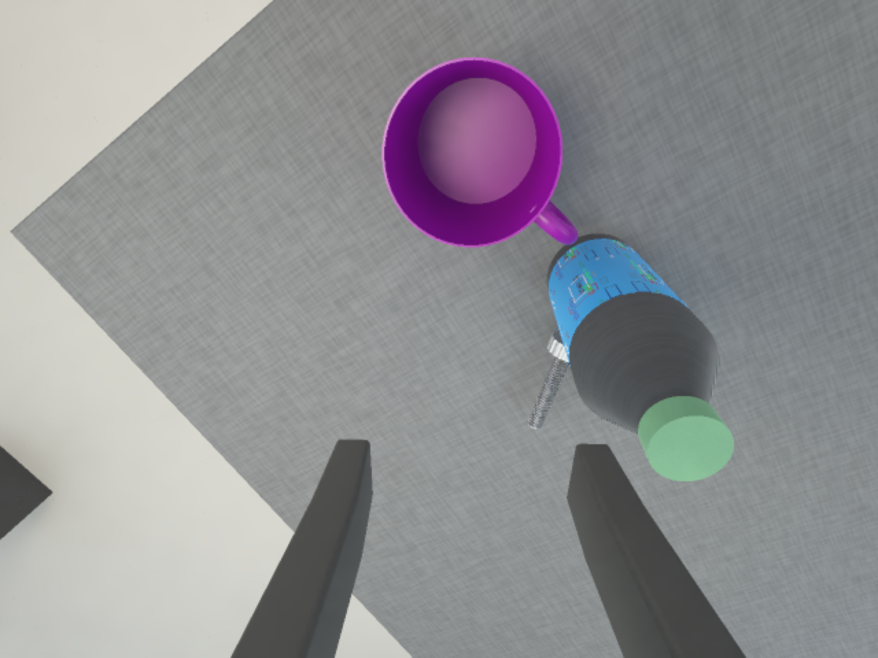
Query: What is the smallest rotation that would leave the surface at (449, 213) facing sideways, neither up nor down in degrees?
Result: 3
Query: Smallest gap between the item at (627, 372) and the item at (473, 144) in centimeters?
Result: 1.6
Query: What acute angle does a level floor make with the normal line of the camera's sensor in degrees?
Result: 64
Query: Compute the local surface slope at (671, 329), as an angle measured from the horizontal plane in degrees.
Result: 63
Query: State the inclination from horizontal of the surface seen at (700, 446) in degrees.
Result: 0
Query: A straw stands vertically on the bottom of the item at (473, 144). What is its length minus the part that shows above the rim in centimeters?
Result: 9.3
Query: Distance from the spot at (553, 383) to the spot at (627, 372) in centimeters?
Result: 16.5
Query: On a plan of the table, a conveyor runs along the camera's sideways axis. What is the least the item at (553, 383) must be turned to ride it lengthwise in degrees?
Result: 75
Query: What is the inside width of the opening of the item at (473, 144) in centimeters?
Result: 8.5
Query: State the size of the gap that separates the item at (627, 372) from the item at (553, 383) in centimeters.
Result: 1.3
